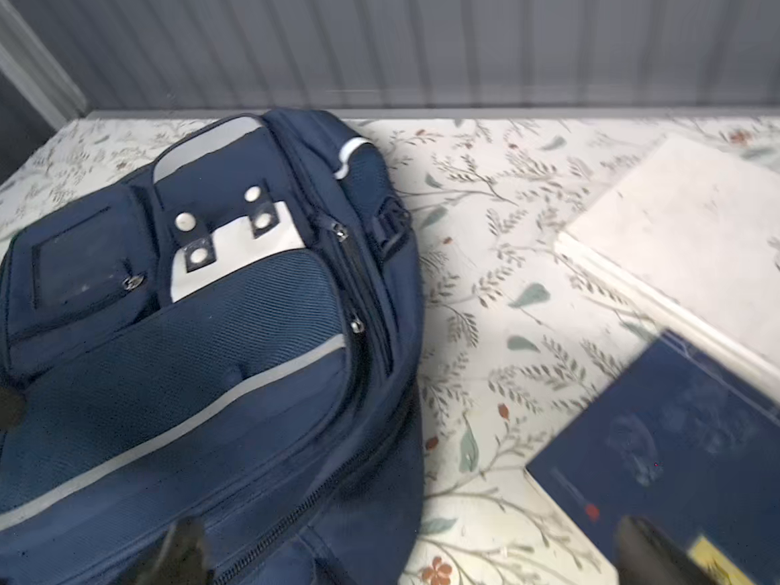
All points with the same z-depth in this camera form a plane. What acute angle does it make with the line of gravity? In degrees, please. 51°
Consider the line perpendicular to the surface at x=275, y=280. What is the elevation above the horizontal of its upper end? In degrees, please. 88°
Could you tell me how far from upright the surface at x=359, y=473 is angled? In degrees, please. 33°
